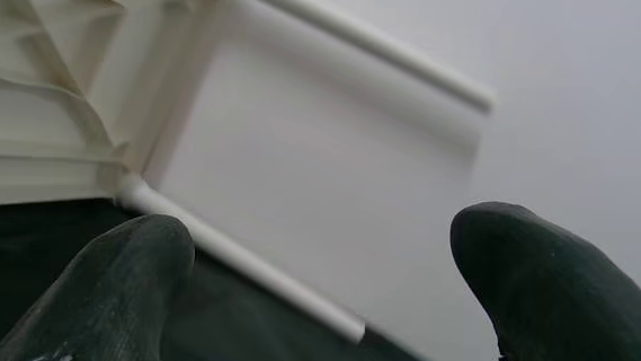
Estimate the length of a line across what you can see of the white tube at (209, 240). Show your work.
Real size ~ 37.4 cm
Endpoints: (121, 184), (361, 339)
Apparent size = sqrt((361 - 121)**2 + (339 - 184)**2) = 286 px
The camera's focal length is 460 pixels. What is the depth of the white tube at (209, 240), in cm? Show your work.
Distance = focal length * real size / apparent size = 460 * 37.4 / 286 = 60.2 cm
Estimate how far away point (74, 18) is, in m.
0.39
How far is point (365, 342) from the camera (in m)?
0.60
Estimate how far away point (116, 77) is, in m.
0.47
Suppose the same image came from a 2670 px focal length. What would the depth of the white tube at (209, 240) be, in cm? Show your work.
Distance = focal length * real size / apparent size = 2670 * 37.4 / 286 = 349.2 cm
